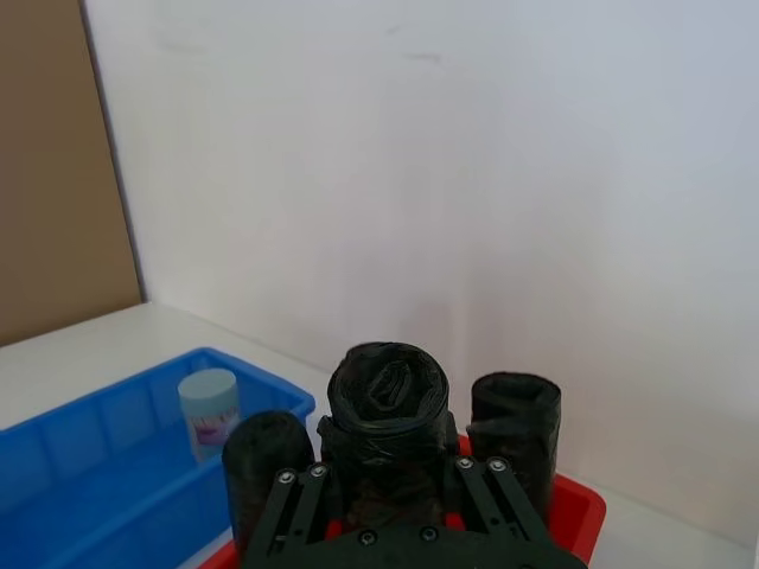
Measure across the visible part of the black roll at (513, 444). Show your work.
Actual size ~ 4.5 cm
Edges: (470, 440), (556, 449)
Apparent size = sqrt((556 - 470)**2 + (449 - 440)**2) = 86 px
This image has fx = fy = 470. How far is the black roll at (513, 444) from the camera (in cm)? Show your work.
Distance from the camera = focal length * actual size / apparent size = 470 * 4.5 / 86 = 24.6 cm
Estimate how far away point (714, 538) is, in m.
0.353
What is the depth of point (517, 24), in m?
0.337
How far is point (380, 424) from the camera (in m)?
0.131
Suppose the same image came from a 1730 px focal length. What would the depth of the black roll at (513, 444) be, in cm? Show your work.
Distance from the camera = focal length * actual size / apparent size = 1730 * 4.5 / 86 = 90.5 cm
